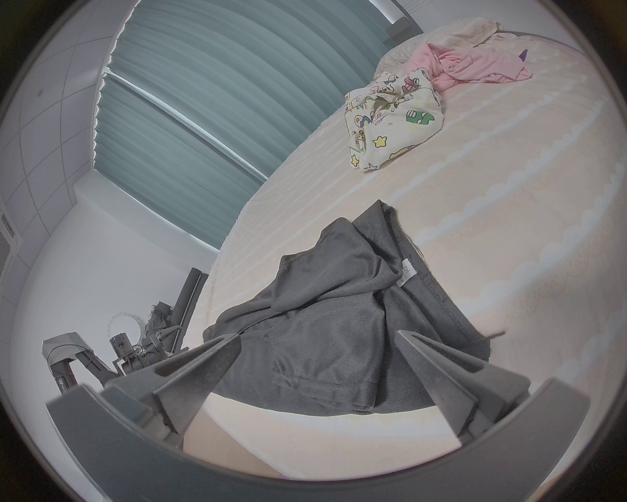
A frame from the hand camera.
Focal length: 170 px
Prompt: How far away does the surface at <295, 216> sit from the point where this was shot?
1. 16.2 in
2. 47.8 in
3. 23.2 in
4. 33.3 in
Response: 1

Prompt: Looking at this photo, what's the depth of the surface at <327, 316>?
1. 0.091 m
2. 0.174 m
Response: 2

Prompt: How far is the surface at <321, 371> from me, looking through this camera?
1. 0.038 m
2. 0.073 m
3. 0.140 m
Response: 3

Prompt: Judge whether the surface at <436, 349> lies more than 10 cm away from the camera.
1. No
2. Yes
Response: 1

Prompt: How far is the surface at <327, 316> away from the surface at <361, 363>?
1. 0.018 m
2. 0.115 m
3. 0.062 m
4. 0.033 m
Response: 3

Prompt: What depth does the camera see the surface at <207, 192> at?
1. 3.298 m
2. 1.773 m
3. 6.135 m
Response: 2

